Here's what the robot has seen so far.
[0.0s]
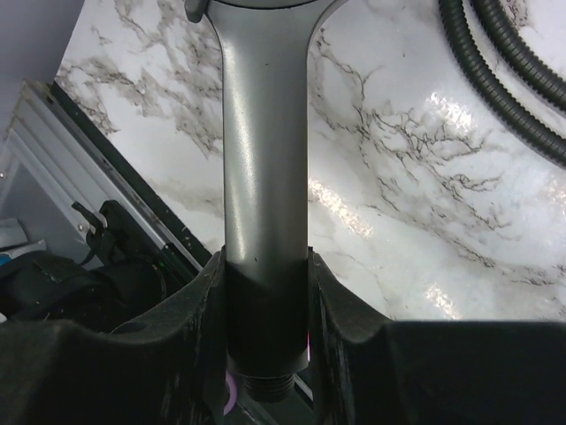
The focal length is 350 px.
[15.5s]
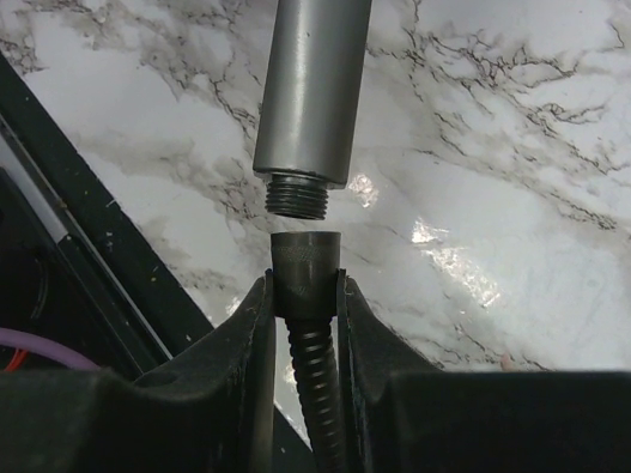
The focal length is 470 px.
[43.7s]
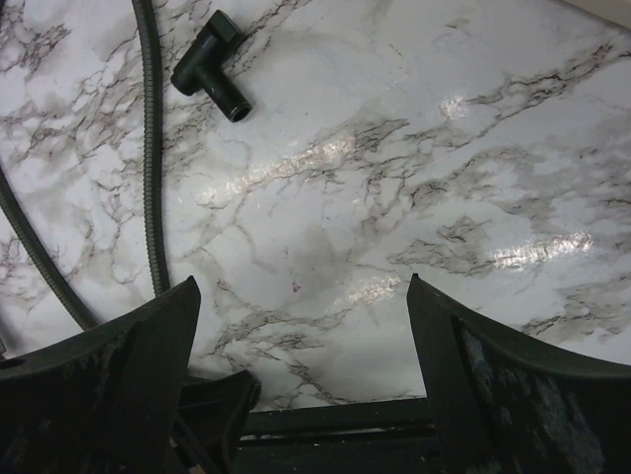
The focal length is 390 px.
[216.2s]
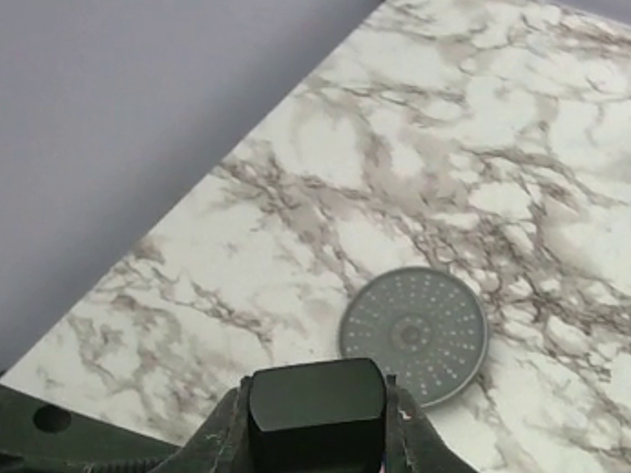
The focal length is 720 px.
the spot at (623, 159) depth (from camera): 0.64 m
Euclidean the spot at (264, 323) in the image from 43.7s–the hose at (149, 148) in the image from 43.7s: 0.18 m
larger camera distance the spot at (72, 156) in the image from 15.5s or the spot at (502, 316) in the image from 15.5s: the spot at (72, 156) in the image from 15.5s
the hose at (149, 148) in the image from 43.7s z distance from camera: 0.33 m
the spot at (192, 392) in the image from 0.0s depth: 0.08 m
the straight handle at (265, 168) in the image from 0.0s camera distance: 0.12 m
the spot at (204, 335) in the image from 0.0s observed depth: 0.09 m
